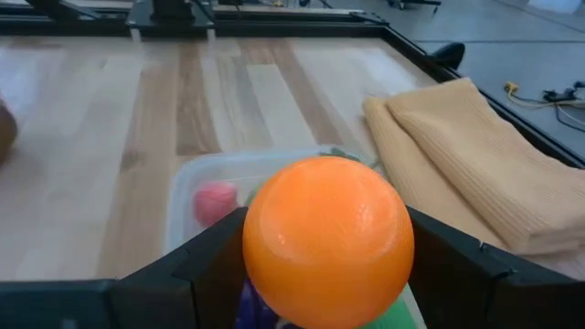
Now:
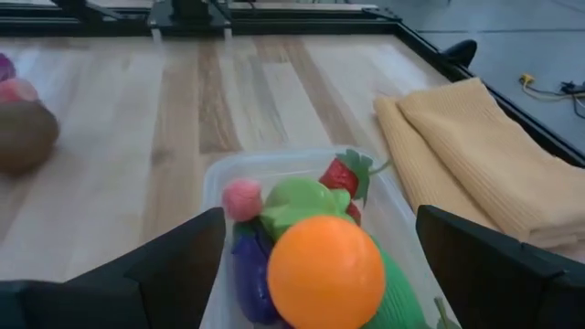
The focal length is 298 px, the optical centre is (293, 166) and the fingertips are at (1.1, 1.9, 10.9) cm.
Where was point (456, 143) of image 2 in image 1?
[448, 143]
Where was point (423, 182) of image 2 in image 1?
[414, 183]
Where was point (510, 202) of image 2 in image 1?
[507, 205]
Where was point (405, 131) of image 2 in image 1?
[394, 131]
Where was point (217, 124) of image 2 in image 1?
[195, 126]
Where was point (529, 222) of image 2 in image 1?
[529, 226]
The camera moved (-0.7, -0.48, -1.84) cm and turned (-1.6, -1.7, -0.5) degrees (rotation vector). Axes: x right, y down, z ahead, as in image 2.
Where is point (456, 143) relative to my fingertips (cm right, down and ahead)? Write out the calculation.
Match in image 1: (448, 143)
Lens distortion: small
With the camera's turn undone = (448, 143) rotated by (1.6, 1.7, 0.5) degrees = (460, 136)
Disparity in y = 136 - 143 = -7 px, too small to triangulate
Depth by eye ≈ 27.2 cm
Right of the camera = (x - centre x) × depth / focal length = (456 - 293) × 27.2 / 298 = 14.9 cm
Down from the camera = (y - centre y) × depth / focal length = (143 - 166) × 27.2 / 298 = -2.1 cm
From the fingertips = (right, down, depth) - fingertips = (14.9, -2.1, 27.2) - (1.1, 1.9, 10.9) = (13.8, -4.0, 16.3) cm
Would the fingertips close on that exact spot? no
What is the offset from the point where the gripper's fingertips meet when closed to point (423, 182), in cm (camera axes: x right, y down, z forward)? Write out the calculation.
Match in image 1: (414, 183)
Lens distortion: small
With the camera's turn undone = (414, 183) rotated by (1.6, 1.7, 0.5) degrees = (424, 176)
Disparity in y = 176 - 182 = -6 px, too small to triangulate
Depth by eye ≈ 25.6 cm
Right of the camera = (x - centre x) × depth / focal length = (423 - 293) × 25.6 / 298 = 11.2 cm
Down from the camera = (y - centre y) × depth / focal length = (182 - 166) × 25.6 / 298 = 1.4 cm
From the fingertips = (right, down, depth) - fingertips = (11.2, 1.4, 25.6) - (1.1, 1.9, 10.9) = (10.1, -0.5, 14.7) cm
Would the fingertips close on that exact spot? no
